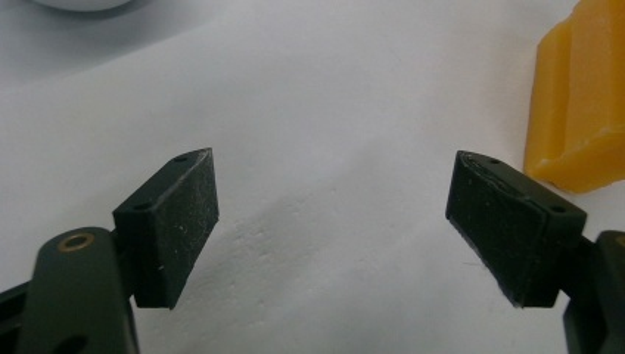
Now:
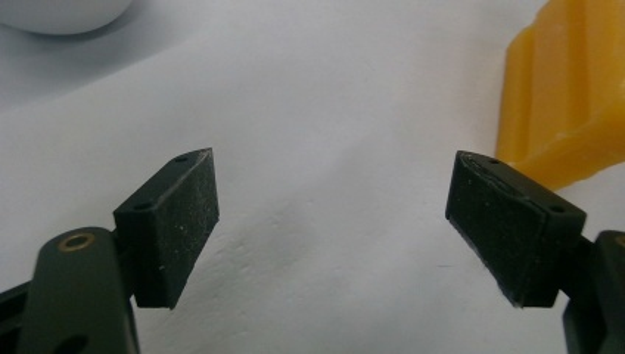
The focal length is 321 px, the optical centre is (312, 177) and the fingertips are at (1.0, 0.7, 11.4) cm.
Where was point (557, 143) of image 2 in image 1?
[600, 139]
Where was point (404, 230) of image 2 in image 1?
[430, 225]
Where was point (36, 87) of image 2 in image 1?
[43, 65]
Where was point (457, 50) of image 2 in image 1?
[487, 44]
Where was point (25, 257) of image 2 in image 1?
[29, 250]
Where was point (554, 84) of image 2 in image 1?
[596, 78]
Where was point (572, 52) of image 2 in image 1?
[619, 43]
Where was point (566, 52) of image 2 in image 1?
[611, 44]
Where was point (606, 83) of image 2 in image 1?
out of view
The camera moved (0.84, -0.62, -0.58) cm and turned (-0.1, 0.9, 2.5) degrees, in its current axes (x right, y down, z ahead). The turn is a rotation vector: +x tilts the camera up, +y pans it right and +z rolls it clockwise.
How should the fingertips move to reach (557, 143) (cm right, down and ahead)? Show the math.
Match in image 1: (600, 139)
Lens distortion: small
Corrected for the turn = (600, 139) rotated by (0.1, -0.9, -2.5) degrees = (589, 127)
Shift in x = 589 - 557 = 32 px
Pixels from centre = 589 - 312 = 277 px
Depth = (focal length × move right - pixels from centre × move ahead) / shift = (321 × 0.84 - 277 × (-0.58)) / 32 = (269.64 - (-160.66)) / 32 = 430.3 / 32 = 13.4 cm
Right of the camera = (x - centre x) × depth / focal length = (557 - 312) × 13.4 / 321 = 10.2 cm
Down from the camera = (y - centre y) × depth / focal length = (143 - 177) × 13.4 / 321 = -1.4 cm
From the fingertips = (right, down, depth) - fingertips = (10.2, -1.4, 13.4) - (1.0, 0.7, 11.4) = (9.2, -2.1, 2.0) cm
Would closing now pinch that exact spot? no
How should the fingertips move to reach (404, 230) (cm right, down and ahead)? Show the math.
Match in image 1: (430, 225)
Lens distortion: small
Corrected for the turn = (430, 225) rotated by (0.1, -0.9, -2.5) degrees = (426, 219)
Shift in x = 426 - 404 = 22 px
Pixels from centre = 426 - 312 = 114 px
Depth = (focal length × move right - pixels from centre × move ahead) / shift = (321 × 0.84 - 114 × (-0.58)) / 22 = (269.64 - (-66.12)) / 22 = 335.76 / 22 = 15.3 cm
Right of the camera = (x - centre x) × depth / focal length = (404 - 312) × 15.3 / 321 = 4.4 cm
Down from the camera = (y - centre y) × depth / focal length = (230 - 177) × 15.3 / 321 = 2.5 cm
From the fingertips = (right, down, depth) - fingertips = (4.4, 2.5, 15.3) - (1.0, 0.7, 11.4) = (3.4, 1.8, 3.9) cm
Would closing now pinch that exact spot? no
